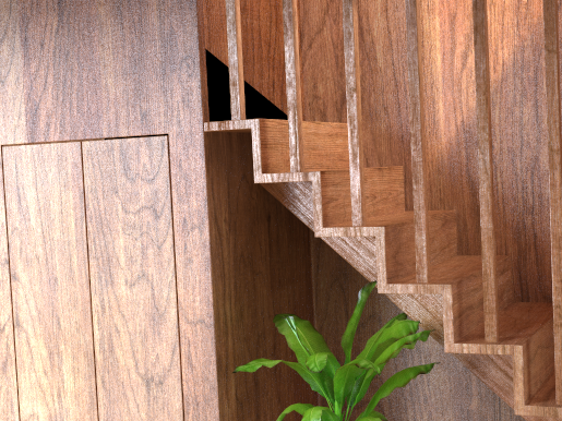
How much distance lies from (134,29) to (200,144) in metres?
0.46

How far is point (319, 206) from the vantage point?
3.03m

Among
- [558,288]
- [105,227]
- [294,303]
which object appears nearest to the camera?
[558,288]

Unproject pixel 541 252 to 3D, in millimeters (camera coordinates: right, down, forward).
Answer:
(965, 155, 3557)

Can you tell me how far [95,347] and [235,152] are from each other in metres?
0.85

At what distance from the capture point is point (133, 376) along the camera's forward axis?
336 centimetres

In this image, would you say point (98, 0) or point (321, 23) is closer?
point (98, 0)

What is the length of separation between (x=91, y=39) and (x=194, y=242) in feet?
2.61

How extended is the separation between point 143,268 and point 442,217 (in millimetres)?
1092

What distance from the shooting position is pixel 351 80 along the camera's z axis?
2.99 metres

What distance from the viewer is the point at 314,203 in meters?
3.03

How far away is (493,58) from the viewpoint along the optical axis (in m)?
3.59

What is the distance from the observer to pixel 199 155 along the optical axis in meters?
3.20

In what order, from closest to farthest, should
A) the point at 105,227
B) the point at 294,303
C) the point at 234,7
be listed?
1. the point at 234,7
2. the point at 105,227
3. the point at 294,303

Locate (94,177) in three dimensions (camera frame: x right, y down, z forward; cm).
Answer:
(-65, -12, 338)

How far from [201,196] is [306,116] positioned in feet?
2.88

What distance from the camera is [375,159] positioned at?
3.81 m

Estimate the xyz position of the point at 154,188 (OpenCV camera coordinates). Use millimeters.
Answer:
(-427, -75, 3280)

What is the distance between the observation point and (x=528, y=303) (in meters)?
3.56

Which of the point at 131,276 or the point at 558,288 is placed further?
the point at 131,276

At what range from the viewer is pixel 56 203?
3.46 meters

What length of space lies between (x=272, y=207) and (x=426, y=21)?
0.92 m

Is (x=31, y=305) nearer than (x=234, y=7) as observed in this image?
No
